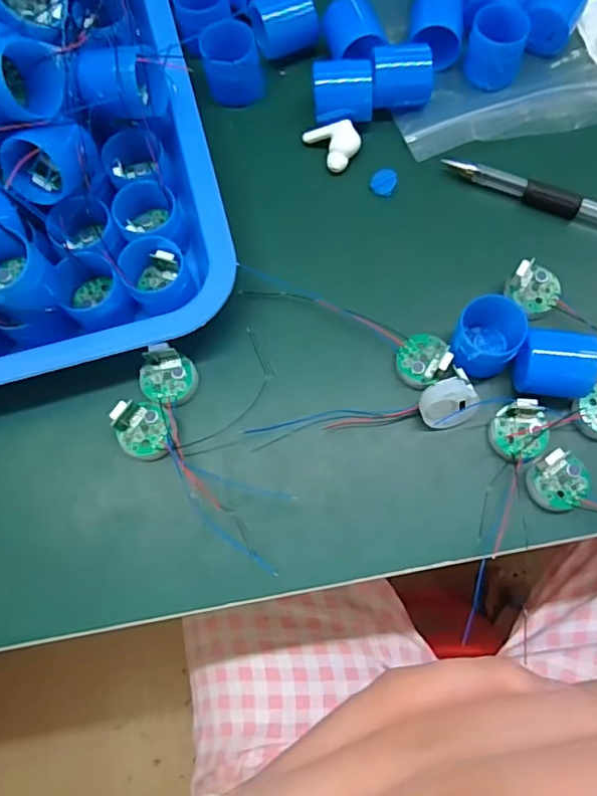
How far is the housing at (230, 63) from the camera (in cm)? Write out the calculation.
Opposite edges: (220, 21), (243, 107)
Actual size ~ 4.8 cm
Apparent size = sqrt((243 - 220)**2 + (107 - 21)**2) = 89 px
Focal length ~ 570 px
Depth = focal length * actual size / apparent size = 570 * 4.8 / 89 = 30.7 cm
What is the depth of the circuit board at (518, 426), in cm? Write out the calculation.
Opposite edges: (518, 398), (518, 462)
Actual size ~ 2.9 cm
Apparent size = 462 - 398 = 64 px
Depth = focal length * actual size / apparent size = 570 * 2.9 / 64 = 25.8 cm
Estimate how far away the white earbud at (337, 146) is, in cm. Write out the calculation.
Opposite edges: (307, 130), (344, 170)
Actual size ~ 2.9 cm
Apparent size = sqrt((344 - 307)**2 + (170 - 130)**2) = 54 px
Depth = focal length * actual size / apparent size = 570 * 2.9 / 54 = 30.6 cm
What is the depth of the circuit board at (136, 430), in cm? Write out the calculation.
Opposite edges: (112, 428), (171, 428)
Actual size ~ 2.6 cm
Apparent size = 171 - 112 = 59 px
Depth = focal length * actual size / apparent size = 570 * 2.6 / 59 = 25.1 cm
